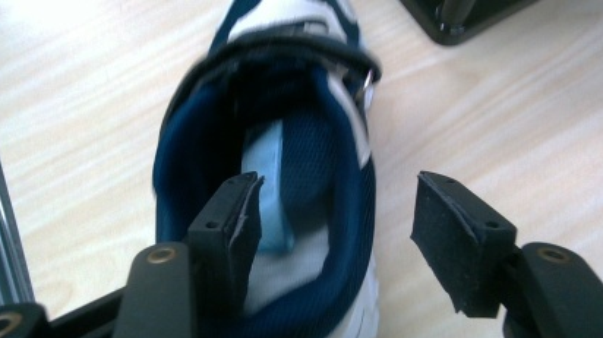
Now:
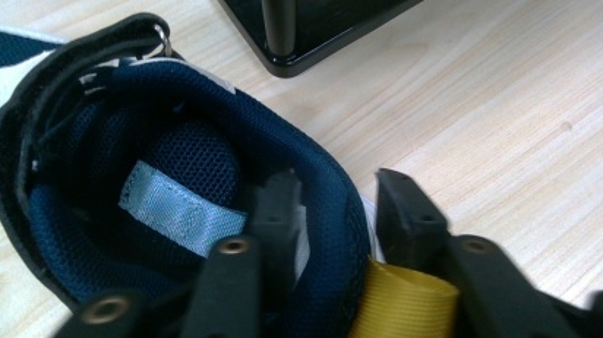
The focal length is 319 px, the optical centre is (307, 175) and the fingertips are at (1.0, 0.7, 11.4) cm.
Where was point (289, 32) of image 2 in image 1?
[466, 1]
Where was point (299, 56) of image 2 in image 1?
[465, 26]
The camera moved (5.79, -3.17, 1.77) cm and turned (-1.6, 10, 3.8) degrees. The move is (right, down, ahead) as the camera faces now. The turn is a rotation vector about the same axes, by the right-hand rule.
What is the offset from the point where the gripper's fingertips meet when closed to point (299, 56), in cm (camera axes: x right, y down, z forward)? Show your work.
Match in image 1: (465, 26)
Lens distortion: small
Without the rotation = (465, 26) rotated by (1.6, -10, -3.8) degrees = (393, 17)
Parallax in x = 393 - 299 = 94 px
Pixels from centre = 393 - 307 = 86 px
Depth = (focal length · move right - pixels from centre · move ahead) / parallax = (319 · 5.79 - 86 · 1.77) / 94 = (1847.01 - 152.22) / 94 = 1694.79 / 94 = 18.0 cm
Right of the camera = (x - centre x) · depth / focal length = (299 - 307) · 18.0 / 319 = -0.5 cm
Down from the camera = (y - centre y) · depth / focal length = (56 - 175) · 18.0 / 319 = -6.7 cm
From the fingertips = (right, down, depth) - fingertips = (-0.5, -6.7, 18.0) - (1.0, 0.7, 11.4) = (-1.5, -7.4, 6.6) cm
Between the fingers? no
